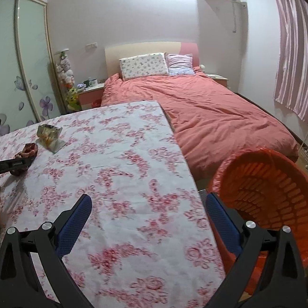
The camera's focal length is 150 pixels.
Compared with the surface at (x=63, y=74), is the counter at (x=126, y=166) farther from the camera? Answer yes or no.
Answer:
no
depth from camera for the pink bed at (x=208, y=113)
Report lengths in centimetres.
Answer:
approximately 96.7 cm
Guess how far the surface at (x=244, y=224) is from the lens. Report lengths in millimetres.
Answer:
approximately 65 mm
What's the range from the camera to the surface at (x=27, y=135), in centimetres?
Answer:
approximately 36.6 cm
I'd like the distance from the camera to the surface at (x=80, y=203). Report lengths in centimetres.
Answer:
approximately 9.1 cm
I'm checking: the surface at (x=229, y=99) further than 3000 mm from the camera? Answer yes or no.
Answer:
no
